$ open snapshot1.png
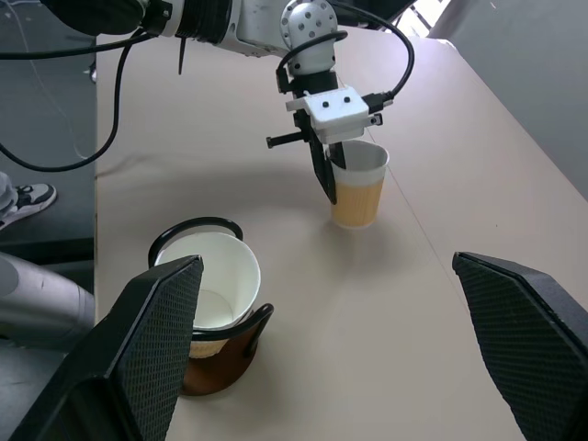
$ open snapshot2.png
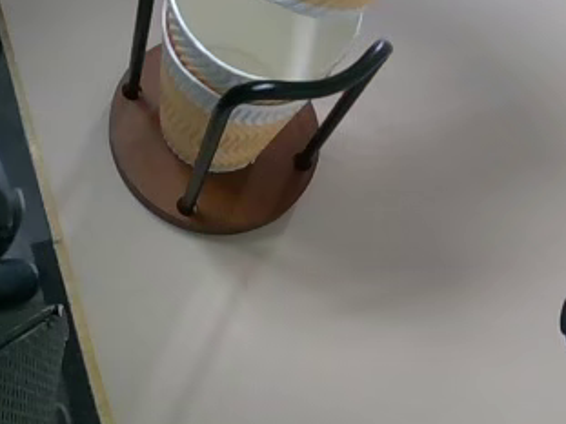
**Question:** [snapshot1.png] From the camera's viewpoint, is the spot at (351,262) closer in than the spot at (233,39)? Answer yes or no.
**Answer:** no

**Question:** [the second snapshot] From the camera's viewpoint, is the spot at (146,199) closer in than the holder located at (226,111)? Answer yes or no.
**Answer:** no

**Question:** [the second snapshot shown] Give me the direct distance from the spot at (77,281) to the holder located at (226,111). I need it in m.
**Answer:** 0.127 m

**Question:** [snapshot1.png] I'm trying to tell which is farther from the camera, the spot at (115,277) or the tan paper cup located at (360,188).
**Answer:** the tan paper cup located at (360,188)

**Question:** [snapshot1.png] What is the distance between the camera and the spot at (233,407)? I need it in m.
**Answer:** 0.313 m

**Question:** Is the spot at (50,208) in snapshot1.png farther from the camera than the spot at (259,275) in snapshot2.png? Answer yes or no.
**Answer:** yes

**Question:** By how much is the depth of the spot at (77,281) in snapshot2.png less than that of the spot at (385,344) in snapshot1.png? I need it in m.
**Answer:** 0.063 m

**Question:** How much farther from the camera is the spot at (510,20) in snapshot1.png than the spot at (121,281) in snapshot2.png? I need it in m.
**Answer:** 0.712 m

